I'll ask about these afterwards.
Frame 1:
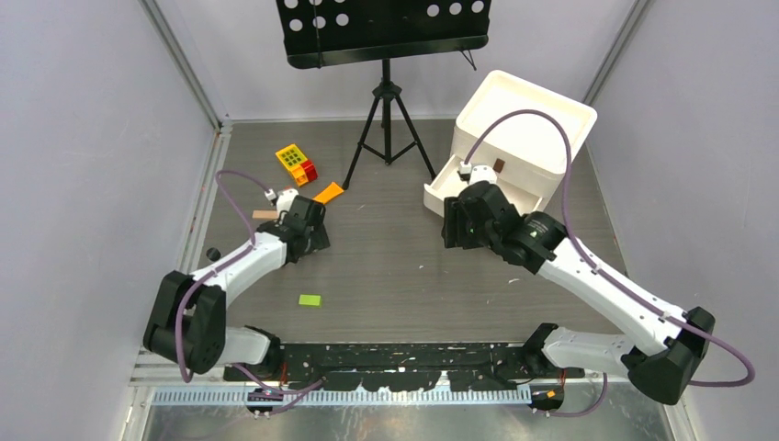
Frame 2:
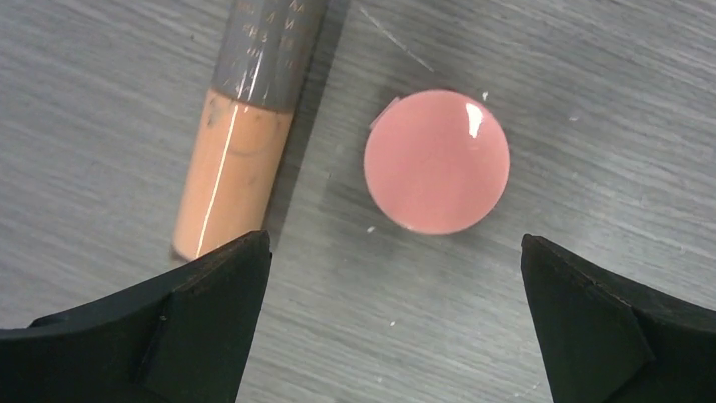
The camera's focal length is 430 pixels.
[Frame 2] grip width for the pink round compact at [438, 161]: 55 millimeters
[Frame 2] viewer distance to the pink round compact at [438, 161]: 162 millimeters
